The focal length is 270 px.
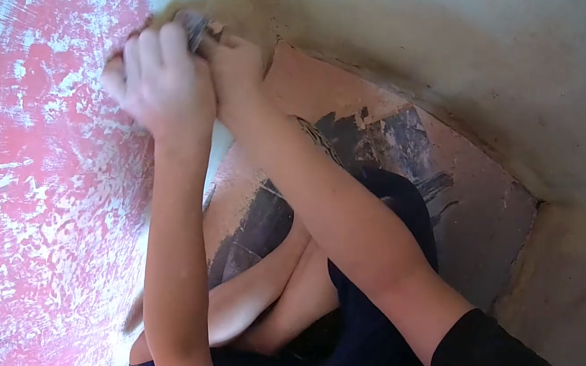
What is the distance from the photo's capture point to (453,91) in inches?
14.24

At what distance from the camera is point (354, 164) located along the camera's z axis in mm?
517

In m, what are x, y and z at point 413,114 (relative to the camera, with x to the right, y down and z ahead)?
(0.241, -0.136, 0.496)

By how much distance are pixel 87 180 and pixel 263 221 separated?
0.367 meters

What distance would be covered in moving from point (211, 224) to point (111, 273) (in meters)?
0.263

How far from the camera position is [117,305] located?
0.356 m

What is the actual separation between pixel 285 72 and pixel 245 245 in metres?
0.367

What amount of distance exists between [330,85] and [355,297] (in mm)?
395

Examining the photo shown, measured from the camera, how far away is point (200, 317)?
0.268 m

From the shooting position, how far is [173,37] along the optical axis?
191 millimetres

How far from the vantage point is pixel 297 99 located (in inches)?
21.07

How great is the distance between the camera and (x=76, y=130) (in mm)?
183

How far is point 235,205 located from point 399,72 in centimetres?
40.7

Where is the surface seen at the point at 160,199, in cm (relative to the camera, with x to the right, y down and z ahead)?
(-13.3, 1.5, 25.2)

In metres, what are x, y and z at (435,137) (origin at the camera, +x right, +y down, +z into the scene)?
(0.290, -0.094, 0.495)

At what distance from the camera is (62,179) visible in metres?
0.187

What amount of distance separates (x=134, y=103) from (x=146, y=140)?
0.098 m

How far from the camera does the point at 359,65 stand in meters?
0.466
